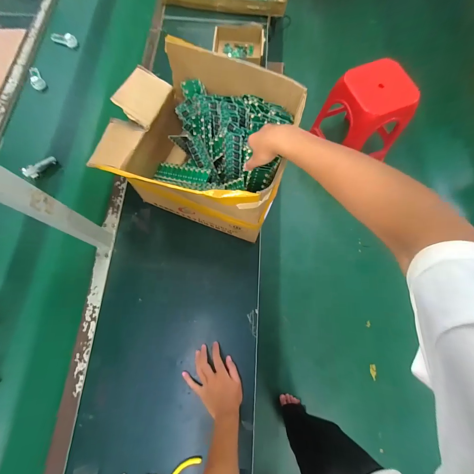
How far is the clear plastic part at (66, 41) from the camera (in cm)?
88.3
